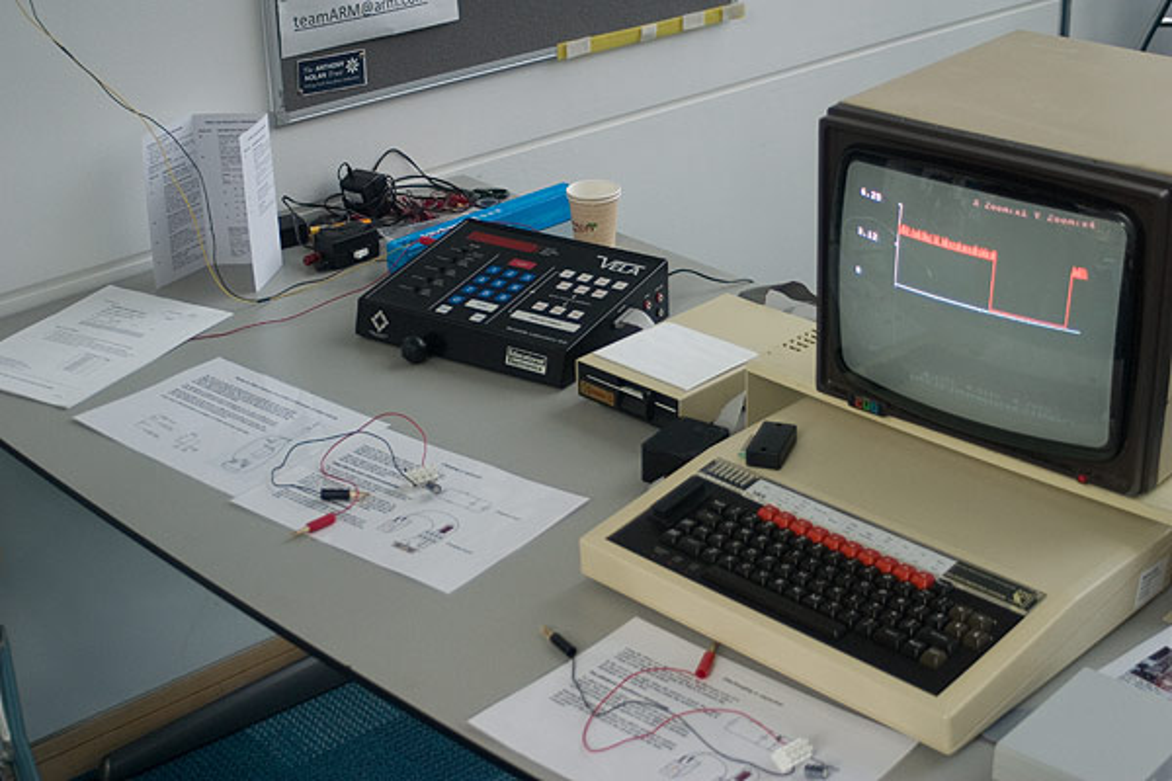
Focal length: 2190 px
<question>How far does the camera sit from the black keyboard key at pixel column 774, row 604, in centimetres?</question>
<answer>It's 176 centimetres away.</answer>
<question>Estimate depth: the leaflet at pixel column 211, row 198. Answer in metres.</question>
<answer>It's about 2.44 metres away.</answer>
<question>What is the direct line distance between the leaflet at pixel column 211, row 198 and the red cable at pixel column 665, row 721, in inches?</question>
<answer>Just about 39 inches.</answer>
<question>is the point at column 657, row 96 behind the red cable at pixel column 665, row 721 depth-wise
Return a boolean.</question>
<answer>True</answer>
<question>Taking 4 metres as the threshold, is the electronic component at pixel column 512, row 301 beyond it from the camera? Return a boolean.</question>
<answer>False</answer>
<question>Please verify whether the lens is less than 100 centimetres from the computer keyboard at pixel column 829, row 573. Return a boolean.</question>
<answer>False</answer>
